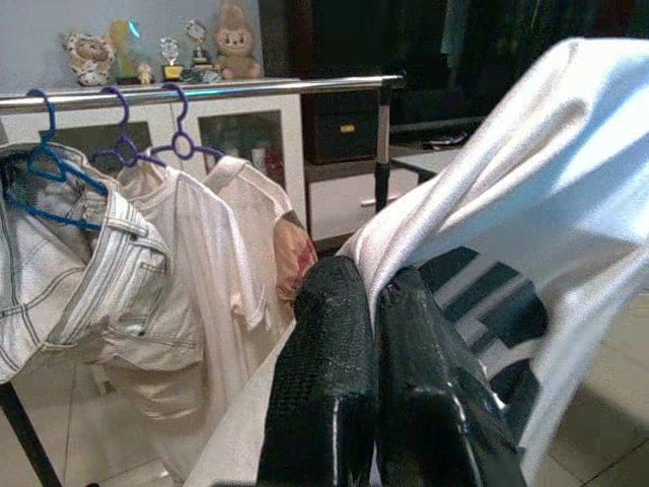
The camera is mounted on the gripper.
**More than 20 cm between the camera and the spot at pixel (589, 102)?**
No.

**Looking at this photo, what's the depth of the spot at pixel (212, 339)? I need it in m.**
The spot at pixel (212, 339) sits about 0.654 m away.

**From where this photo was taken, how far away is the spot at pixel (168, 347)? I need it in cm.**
It's 59.1 cm away.

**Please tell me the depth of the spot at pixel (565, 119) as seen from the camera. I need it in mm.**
Maybe 88 mm.

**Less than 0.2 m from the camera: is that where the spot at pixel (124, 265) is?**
No.

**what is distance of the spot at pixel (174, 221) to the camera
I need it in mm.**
Roughly 595 mm.

